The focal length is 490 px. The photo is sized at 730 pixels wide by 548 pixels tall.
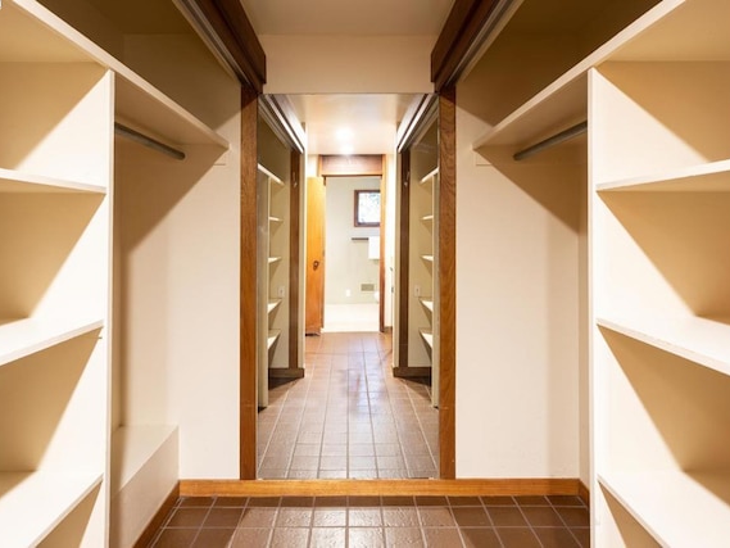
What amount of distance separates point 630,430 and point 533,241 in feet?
4.44

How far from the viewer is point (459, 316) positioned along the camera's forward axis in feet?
7.92

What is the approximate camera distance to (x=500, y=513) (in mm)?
2245

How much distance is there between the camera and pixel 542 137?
2193 mm

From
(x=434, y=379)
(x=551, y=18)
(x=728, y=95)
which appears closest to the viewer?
(x=728, y=95)

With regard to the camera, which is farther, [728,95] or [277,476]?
[277,476]

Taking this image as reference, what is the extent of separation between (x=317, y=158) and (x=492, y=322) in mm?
1616

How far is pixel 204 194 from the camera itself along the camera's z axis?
7.77 feet

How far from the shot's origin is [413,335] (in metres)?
3.10

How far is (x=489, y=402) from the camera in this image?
2.43 meters

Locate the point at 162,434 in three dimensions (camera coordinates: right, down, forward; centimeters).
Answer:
(-94, 74, 226)

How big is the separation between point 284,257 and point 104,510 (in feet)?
5.60

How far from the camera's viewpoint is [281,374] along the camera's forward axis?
9.32ft

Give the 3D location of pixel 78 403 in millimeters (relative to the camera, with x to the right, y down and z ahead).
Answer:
(-720, 326, 1226)

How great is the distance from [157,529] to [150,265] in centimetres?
118

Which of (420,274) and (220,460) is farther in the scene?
(420,274)

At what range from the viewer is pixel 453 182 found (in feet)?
7.85

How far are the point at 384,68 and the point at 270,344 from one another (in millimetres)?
1543

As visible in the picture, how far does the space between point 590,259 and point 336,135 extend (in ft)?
6.99

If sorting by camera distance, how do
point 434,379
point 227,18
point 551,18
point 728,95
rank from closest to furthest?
point 728,95 < point 227,18 < point 551,18 < point 434,379

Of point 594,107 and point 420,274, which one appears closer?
point 594,107

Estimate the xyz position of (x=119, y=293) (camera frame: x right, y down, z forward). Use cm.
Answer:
(-118, 9, 235)

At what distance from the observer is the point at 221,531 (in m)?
2.08
